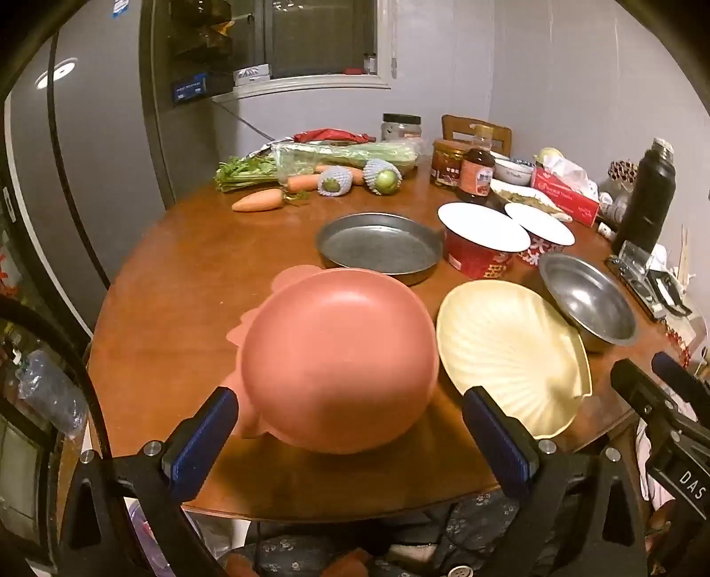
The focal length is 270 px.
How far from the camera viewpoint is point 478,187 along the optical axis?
16.25 inches

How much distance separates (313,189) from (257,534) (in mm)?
541

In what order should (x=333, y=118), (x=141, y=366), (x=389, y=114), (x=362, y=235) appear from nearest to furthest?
(x=141, y=366)
(x=362, y=235)
(x=389, y=114)
(x=333, y=118)

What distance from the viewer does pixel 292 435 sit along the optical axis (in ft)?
0.447

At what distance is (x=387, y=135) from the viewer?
1.783 ft

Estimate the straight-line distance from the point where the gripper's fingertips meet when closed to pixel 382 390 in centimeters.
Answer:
5.5

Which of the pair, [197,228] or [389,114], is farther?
[389,114]

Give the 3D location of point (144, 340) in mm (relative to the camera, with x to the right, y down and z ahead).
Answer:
(-204, 29, 210)

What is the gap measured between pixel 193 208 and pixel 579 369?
61.4cm

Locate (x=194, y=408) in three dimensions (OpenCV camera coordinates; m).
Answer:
(-0.117, 0.072, 0.168)

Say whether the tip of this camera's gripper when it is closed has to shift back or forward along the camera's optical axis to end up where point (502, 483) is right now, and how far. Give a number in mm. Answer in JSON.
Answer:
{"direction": "back", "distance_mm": 64}

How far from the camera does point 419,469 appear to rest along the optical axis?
14.5 cm

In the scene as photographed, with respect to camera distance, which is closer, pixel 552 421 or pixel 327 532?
pixel 552 421

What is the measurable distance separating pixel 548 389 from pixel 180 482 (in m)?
0.240

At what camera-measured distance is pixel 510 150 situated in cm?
109.7

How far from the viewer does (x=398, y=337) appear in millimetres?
206

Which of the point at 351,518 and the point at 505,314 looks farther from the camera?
the point at 505,314

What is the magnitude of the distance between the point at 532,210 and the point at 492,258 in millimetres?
177

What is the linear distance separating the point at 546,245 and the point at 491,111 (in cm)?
149.1

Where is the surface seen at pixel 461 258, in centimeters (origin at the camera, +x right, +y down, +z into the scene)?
(11.6, -5.5, 27.0)

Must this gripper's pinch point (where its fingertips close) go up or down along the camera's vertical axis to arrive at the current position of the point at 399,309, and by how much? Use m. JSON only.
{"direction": "up", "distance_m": 0.036}

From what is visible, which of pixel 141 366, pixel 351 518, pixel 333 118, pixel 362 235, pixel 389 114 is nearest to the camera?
pixel 351 518

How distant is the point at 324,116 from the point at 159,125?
853mm

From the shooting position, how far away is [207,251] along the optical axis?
1.042 feet

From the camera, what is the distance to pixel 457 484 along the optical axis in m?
0.135

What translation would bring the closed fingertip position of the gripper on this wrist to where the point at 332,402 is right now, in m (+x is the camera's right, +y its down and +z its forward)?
(-0.013, 0.026, 0.042)

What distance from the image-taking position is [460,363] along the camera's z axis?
0.609ft
